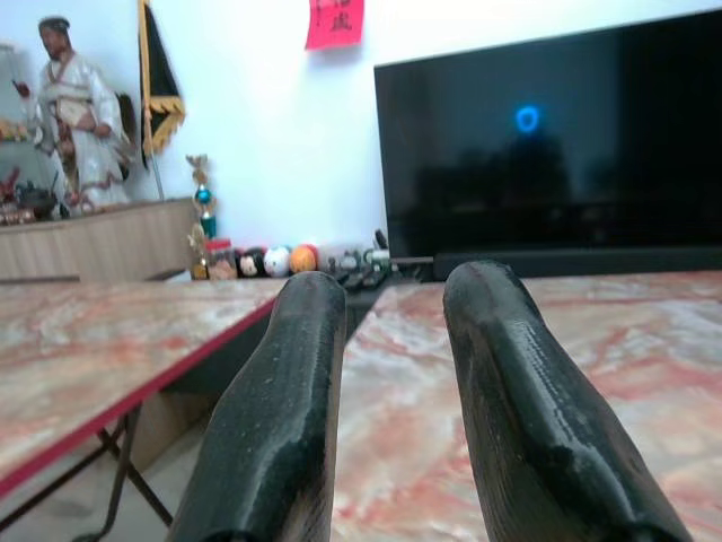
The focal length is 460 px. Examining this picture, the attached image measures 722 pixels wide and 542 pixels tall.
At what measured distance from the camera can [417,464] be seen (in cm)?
36.8

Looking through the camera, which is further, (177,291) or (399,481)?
(177,291)

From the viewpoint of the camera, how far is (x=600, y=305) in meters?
0.657

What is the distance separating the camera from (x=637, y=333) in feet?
1.799

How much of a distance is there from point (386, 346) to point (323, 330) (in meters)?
0.544

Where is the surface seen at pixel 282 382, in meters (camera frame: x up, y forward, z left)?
(-0.016, 0.063, 0.011)

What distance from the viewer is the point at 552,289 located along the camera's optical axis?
0.760 m

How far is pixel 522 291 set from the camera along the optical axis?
0.298ft

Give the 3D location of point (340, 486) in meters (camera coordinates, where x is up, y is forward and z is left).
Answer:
(-0.169, 0.354, 0.018)

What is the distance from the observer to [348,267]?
65.72 inches

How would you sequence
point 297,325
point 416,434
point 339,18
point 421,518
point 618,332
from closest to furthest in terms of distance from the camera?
1. point 297,325
2. point 421,518
3. point 416,434
4. point 618,332
5. point 339,18

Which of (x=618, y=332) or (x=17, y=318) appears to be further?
(x=17, y=318)

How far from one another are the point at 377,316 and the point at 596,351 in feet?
1.069

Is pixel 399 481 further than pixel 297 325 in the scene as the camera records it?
Yes

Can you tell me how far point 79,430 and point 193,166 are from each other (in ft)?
4.806

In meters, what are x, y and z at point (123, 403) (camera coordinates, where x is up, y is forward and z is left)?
(-0.163, 0.548, 0.290)

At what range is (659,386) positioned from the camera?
16.99 inches

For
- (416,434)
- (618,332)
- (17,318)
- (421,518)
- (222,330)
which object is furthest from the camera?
(17,318)

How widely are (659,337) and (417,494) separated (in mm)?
376

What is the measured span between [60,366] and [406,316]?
521 millimetres

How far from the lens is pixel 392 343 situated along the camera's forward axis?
2.019ft

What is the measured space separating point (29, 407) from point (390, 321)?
0.479 meters

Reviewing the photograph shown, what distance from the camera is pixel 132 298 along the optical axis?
1.022m
